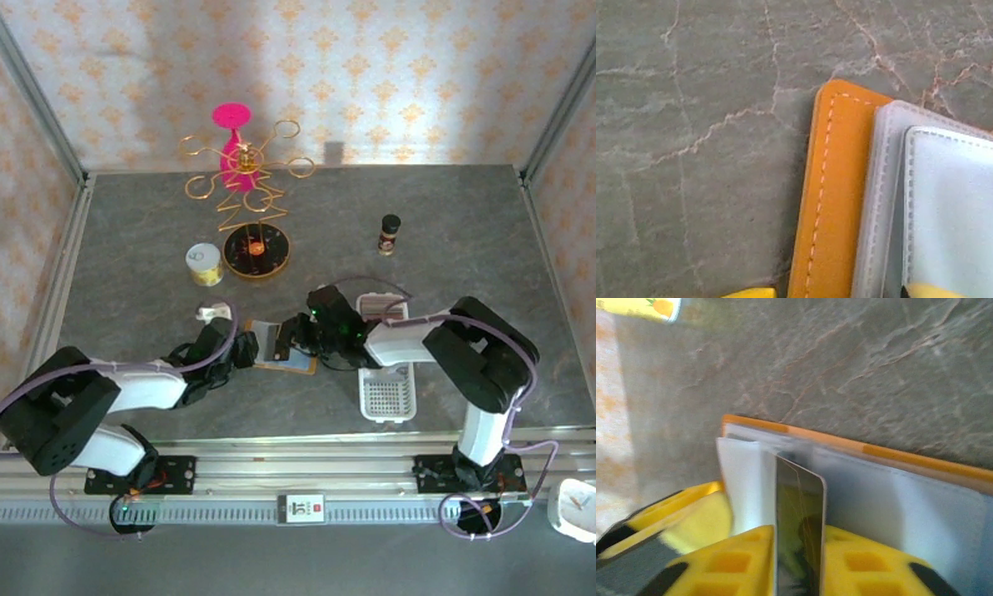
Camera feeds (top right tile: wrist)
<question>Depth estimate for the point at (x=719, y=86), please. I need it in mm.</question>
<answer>106 millimeters.</answer>
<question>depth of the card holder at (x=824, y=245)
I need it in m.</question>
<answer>0.104 meters.</answer>
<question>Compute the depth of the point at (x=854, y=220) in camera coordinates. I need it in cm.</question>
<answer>10.8 centimeters.</answer>
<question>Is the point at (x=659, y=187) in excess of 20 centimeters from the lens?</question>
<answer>No.</answer>
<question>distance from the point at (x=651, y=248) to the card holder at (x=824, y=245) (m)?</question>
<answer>0.034 meters.</answer>
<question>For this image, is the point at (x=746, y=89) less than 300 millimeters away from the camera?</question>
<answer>Yes.</answer>
